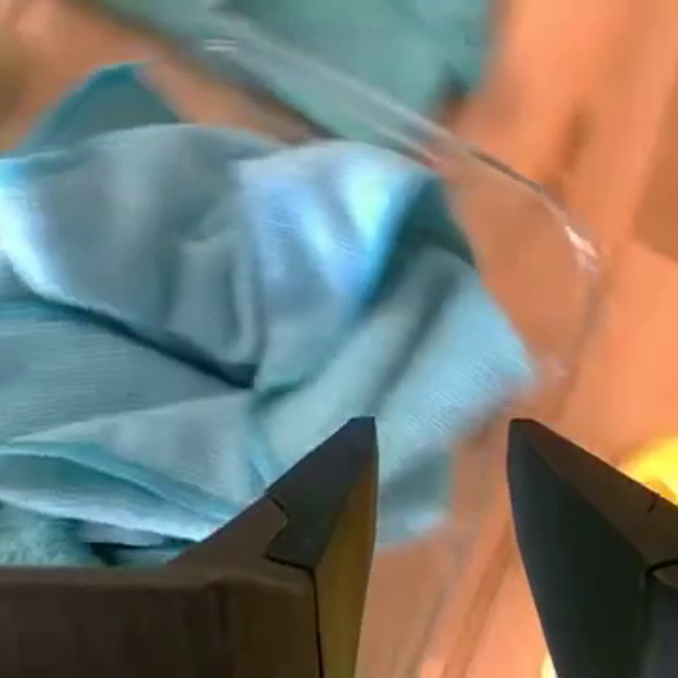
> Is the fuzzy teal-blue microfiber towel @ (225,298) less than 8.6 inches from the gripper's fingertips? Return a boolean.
True
